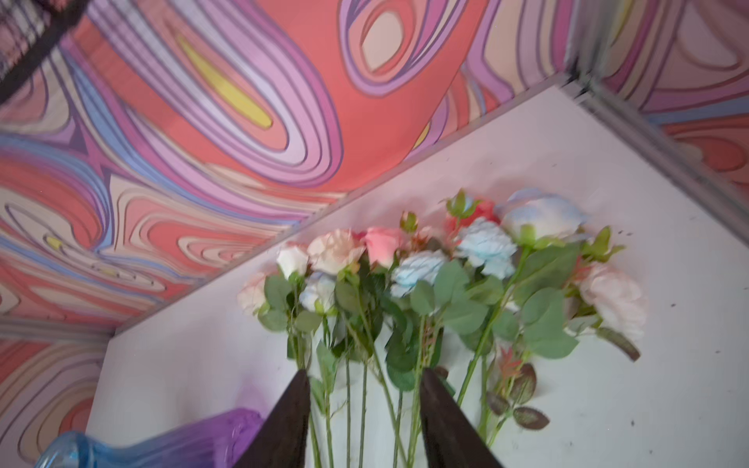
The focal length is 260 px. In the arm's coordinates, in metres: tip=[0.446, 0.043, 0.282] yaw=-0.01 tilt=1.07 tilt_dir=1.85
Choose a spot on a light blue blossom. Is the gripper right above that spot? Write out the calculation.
Light blue blossom: at (419, 267)
Where the gripper would land: (465, 392)
Gap right in the picture ≈ -0.010 m
Gap up in the picture ≈ 0.108 m
Picture right, in the arm's axes = (cos(yaw), sin(yaw)) = (cos(-0.01), sin(-0.01)) = (1.000, -0.010)
Picture up, in the arm's axes = (-sin(yaw), cos(yaw)) = (0.010, 1.000)
Move = gap right × picture right + gap up × picture up = -0.010 × (1.000, -0.010) + 0.108 × (0.010, 1.000) = (-0.009, 0.108) m
New position = tip + move = (0.446, 0.043) + (-0.009, 0.108) = (0.437, 0.151) m
Distance to move = √((-0.009)² + 0.108²) = 0.108 m
Lined up (within 0.02 m)? 0.108 ≥ 0.02, so no
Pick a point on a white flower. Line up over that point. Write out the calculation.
White flower: at (334, 250)
Where the gripper would land: (465, 392)
Gap right in the picture ≈ -0.121 m
Gap up in the picture ≈ 0.154 m
Picture right, in the arm's axes = (cos(yaw), sin(yaw)) = (cos(-0.01), sin(-0.01)) = (1.000, -0.010)
Picture up, in the arm's axes = (-sin(yaw), cos(yaw)) = (0.010, 1.000)
Move = gap right × picture right + gap up × picture up = -0.121 × (1.000, -0.010) + 0.154 × (0.010, 1.000) = (-0.119, 0.155) m
New position = tip + move = (0.446, 0.043) + (-0.119, 0.155) = (0.327, 0.198) m
Distance to move = √((-0.119)² + 0.155²) = 0.195 m
Lined up already (within 0.02 m)? 0.195 ≥ 0.02, so no
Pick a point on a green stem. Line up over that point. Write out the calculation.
Green stem: at (526, 249)
Where the gripper would land: (465, 392)
Gap right in the picture ≈ 0.096 m
Gap up in the picture ≈ 0.122 m
Picture right, in the arm's axes = (cos(yaw), sin(yaw)) = (cos(-0.01), sin(-0.01)) = (1.000, -0.010)
Picture up, in the arm's axes = (-sin(yaw), cos(yaw)) = (0.010, 1.000)
Move = gap right × picture right + gap up × picture up = 0.096 × (1.000, -0.010) + 0.122 × (0.010, 1.000) = (0.097, 0.121) m
New position = tip + move = (0.446, 0.043) + (0.097, 0.121) = (0.543, 0.164) m
Distance to move = √(0.097² + 0.121²) = 0.155 m
Lined up already (within 0.02 m)? 0.155 ≥ 0.02, so no
